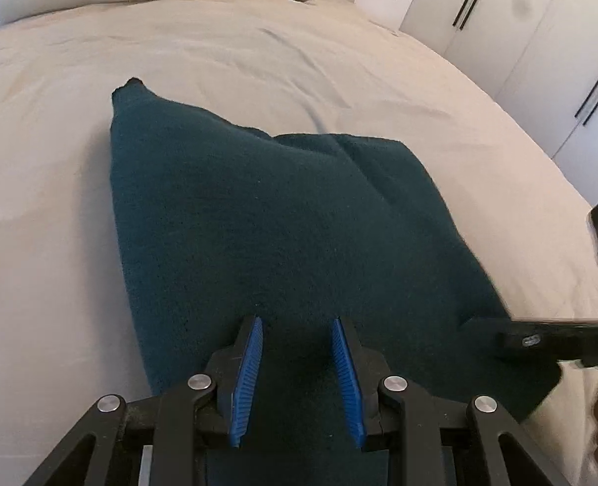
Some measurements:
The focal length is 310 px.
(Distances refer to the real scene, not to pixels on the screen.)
[request] Checking: how far is point (396, 292) from point (186, 203)? Round it.
[reply] 13cm
[request] Let me check the distance from point (501, 105) to point (483, 30). Round it.
[reply] 58cm
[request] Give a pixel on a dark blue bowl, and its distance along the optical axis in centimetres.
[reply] not found
